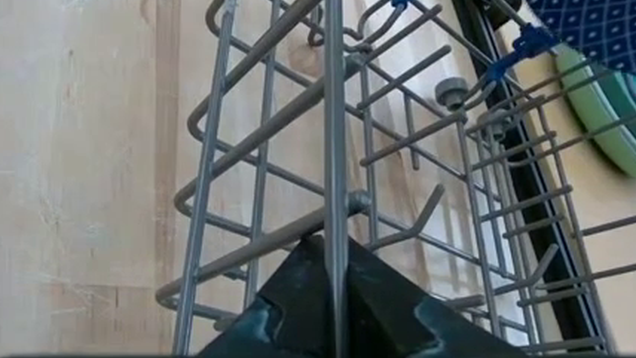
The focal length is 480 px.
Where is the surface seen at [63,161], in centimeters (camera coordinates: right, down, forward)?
(-10.4, -0.7, 18.8)

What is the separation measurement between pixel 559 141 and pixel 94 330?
0.51 meters

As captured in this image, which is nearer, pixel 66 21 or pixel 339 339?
pixel 339 339

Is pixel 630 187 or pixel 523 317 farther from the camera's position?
pixel 630 187

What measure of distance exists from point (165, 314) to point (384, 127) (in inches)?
7.46

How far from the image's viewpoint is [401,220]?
0.30 metres

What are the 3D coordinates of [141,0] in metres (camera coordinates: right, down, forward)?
(-0.093, -0.094, 0.248)

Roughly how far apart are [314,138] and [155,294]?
0.450 ft

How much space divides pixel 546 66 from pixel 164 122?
0.52m

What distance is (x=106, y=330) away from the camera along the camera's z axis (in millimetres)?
172

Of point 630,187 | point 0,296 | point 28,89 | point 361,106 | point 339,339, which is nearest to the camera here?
point 339,339

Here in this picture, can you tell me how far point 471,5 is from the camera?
480 millimetres

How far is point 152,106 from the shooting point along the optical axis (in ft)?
0.74

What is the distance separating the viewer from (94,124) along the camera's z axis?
0.20m

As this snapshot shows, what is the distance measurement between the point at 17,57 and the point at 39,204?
67 mm

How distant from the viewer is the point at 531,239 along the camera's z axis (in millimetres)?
388

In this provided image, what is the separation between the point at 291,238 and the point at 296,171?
0.15 m

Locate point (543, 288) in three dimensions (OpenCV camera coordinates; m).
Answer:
(0.158, 0.078, 0.356)

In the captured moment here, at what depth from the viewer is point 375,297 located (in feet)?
0.25

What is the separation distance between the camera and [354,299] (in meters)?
0.08

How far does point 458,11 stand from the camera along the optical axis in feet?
1.57

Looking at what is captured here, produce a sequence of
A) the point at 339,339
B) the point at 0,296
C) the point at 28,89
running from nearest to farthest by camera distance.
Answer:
the point at 339,339 < the point at 0,296 < the point at 28,89

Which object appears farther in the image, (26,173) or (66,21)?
(66,21)
